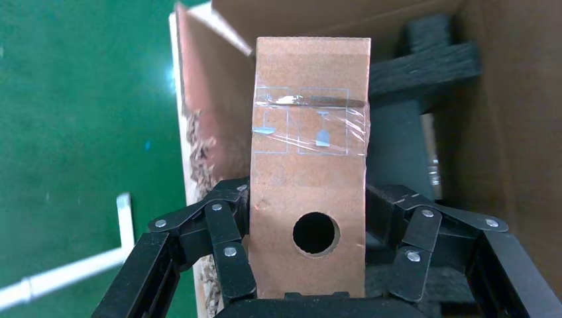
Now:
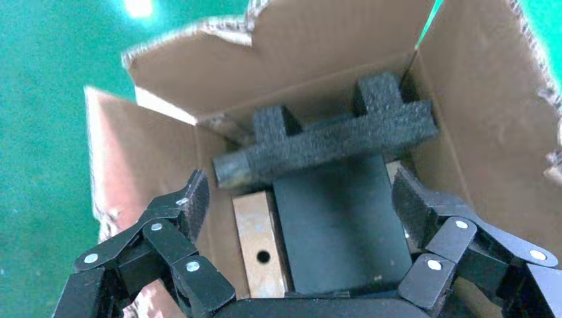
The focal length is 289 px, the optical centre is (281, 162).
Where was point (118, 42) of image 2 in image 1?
out of view
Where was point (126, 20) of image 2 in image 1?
out of view
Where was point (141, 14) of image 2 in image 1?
out of view
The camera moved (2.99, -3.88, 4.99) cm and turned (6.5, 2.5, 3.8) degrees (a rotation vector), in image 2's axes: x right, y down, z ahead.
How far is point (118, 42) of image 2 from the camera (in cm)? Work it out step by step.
Match in image 1: out of view, so can't triangulate
Estimated depth ~ 42.1 cm
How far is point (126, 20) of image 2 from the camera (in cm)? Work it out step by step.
Match in image 1: out of view, so can't triangulate
Estimated depth ~ 41.8 cm
